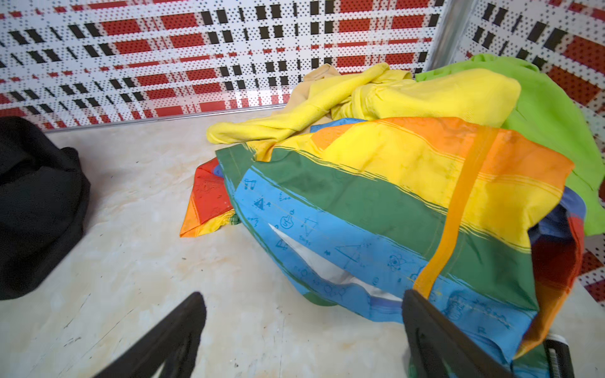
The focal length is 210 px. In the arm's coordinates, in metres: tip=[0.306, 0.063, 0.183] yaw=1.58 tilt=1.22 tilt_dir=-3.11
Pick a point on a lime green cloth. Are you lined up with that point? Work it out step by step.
Lime green cloth: pixel (547, 117)
Spot straight below the gripper: (314, 356)
Error right in the picture ≈ 0.304 m
Error up in the picture ≈ 0.209 m
Picture right, in the arm's axes = (cos(yaw), sin(yaw)) = (cos(1.58), sin(1.58)) = (-0.009, 1.000)
Picture up, in the arm's axes = (-sin(yaw), cos(yaw)) = (-1.000, -0.009)
Move = error right × picture right + error up × picture up = 0.304 × (-0.009, 1.000) + 0.209 × (-1.000, -0.009) = (-0.212, 0.302) m
New position = tip + move = (0.306, 0.063) + (-0.212, 0.302) = (0.094, 0.365) m
Length of the move = √((-0.212)² + 0.302²) = 0.369 m
Lined up (within 0.02 m)? 0.369 ≥ 0.02, so no
